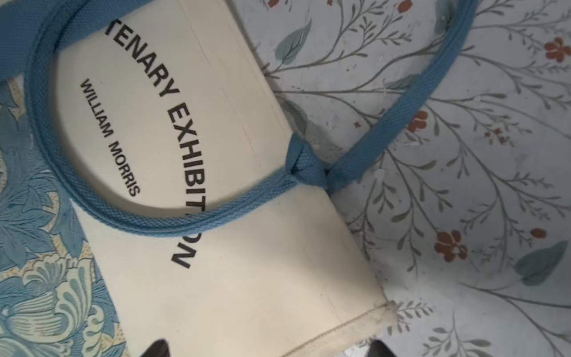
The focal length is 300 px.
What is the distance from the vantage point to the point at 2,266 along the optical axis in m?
0.196

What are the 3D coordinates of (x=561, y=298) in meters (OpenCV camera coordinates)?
(0.160, 0.066, 0.180)

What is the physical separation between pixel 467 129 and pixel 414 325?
0.383 ft

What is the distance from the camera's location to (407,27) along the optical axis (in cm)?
19.8

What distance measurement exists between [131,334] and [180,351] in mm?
34

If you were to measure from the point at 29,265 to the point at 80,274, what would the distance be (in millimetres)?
39

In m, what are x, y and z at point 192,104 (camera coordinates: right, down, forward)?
(-0.062, -0.045, 0.194)

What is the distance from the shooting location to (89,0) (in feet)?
0.629

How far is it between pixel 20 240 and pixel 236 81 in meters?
0.181

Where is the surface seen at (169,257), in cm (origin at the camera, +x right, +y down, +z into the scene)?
(-7.4, 4.6, 18.3)

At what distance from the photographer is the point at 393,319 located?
17.8cm

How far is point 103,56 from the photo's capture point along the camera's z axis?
0.201 metres

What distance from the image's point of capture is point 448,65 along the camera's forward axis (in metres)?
0.187

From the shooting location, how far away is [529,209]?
0.185 m

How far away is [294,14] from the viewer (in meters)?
0.202

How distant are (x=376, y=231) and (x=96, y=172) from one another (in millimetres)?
190

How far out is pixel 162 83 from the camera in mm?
196

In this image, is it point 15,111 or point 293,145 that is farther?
point 15,111

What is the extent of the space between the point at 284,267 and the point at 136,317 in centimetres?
10.0

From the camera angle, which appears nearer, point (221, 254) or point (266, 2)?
point (221, 254)
